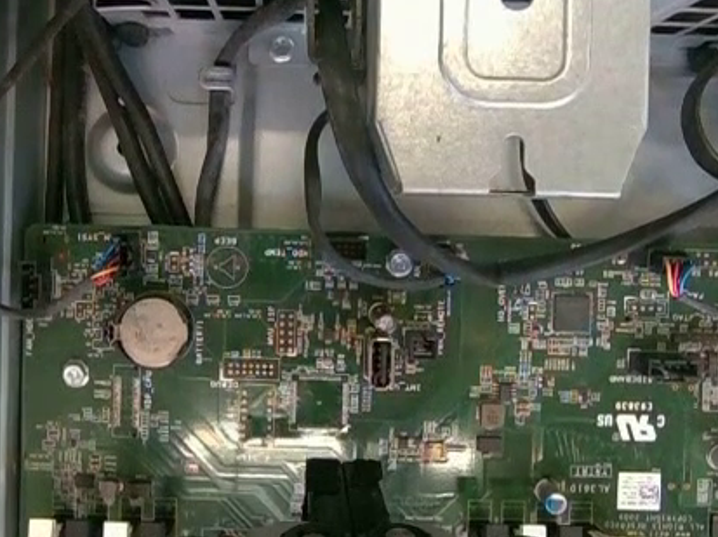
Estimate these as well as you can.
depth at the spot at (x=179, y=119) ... 0.21 m
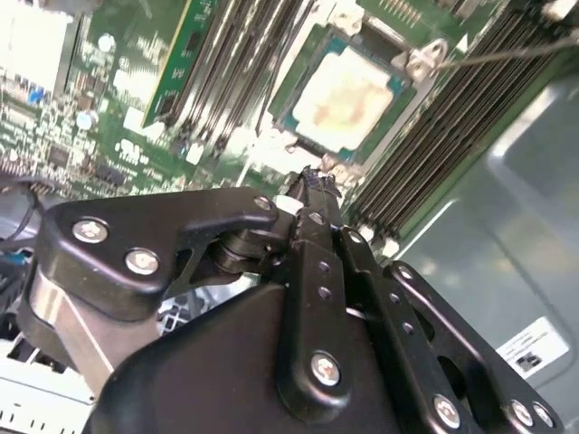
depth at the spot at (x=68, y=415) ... 0.22 m
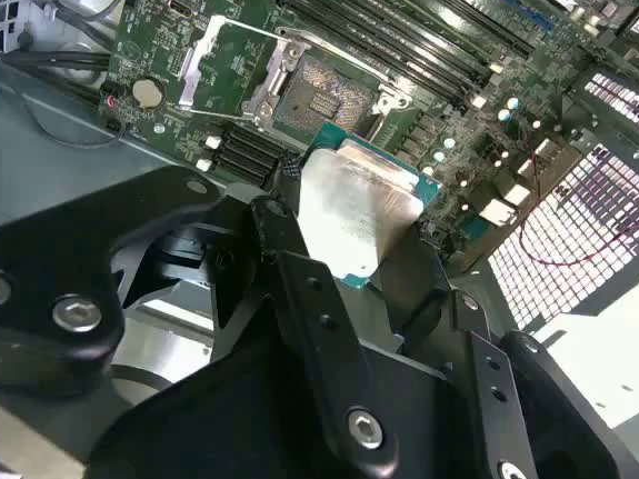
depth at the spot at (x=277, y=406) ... 0.07 m
